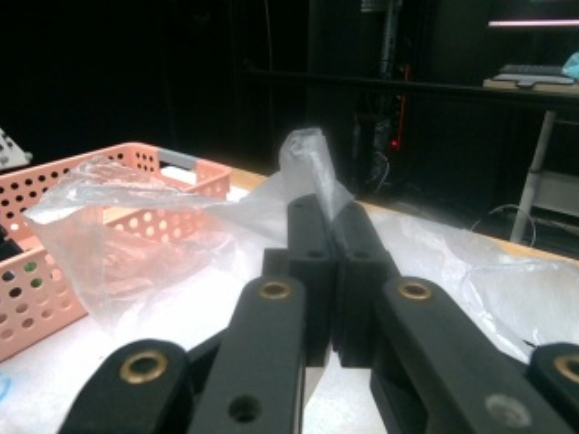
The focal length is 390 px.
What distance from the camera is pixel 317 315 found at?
83 mm

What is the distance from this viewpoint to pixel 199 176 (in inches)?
18.61

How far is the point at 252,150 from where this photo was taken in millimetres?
1640

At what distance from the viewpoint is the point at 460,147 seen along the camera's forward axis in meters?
1.76

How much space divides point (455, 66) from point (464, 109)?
0.849 feet

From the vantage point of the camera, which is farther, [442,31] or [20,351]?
[442,31]

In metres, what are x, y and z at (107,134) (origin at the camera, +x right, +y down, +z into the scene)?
(-0.586, -0.265, 1.266)

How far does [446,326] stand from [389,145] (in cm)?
207.2

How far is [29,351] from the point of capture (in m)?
0.31

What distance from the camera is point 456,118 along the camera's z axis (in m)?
1.75

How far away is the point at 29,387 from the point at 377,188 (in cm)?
189.1

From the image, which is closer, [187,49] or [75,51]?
[75,51]

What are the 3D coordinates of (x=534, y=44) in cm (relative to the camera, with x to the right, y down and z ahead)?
(98.7, -69.6, 156.9)

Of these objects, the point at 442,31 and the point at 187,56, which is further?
the point at 442,31

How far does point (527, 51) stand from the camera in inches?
62.84

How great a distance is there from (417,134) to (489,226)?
57.8 centimetres

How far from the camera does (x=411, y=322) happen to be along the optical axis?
0.06 meters
